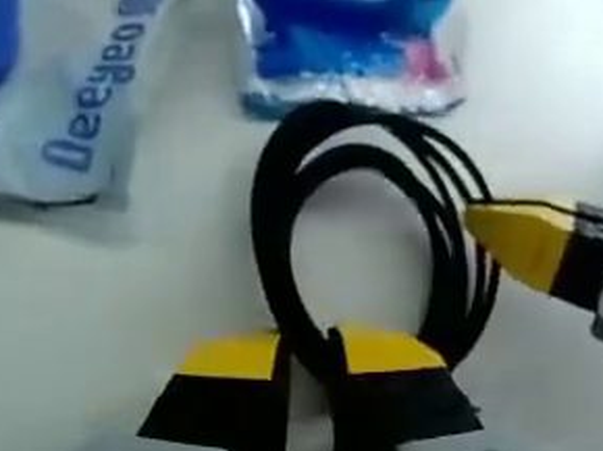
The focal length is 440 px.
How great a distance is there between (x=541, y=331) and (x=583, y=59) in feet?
1.125

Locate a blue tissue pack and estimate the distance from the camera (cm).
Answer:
(339, 23), 18.5 cm

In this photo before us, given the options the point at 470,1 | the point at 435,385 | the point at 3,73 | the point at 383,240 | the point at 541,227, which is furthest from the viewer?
the point at 470,1

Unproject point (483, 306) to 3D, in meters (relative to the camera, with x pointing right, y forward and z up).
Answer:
(0.076, 0.175, -0.037)

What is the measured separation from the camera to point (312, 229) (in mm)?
162

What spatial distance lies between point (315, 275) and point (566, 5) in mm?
519

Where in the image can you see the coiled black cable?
[366, 223]

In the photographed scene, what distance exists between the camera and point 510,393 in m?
0.185

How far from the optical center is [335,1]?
172mm

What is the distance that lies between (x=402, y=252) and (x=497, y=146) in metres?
0.109

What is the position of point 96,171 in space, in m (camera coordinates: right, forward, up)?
(-0.055, 0.110, 0.013)

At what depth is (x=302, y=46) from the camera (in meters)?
0.177

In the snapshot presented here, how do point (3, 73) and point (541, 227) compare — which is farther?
point (541, 227)

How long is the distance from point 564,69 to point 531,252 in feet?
0.961

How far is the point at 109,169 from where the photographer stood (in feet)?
0.362

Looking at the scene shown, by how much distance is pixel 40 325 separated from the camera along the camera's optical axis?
109 millimetres

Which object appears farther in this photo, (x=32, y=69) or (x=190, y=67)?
(x=190, y=67)

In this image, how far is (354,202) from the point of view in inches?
6.88

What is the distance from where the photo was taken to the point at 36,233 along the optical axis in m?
0.115
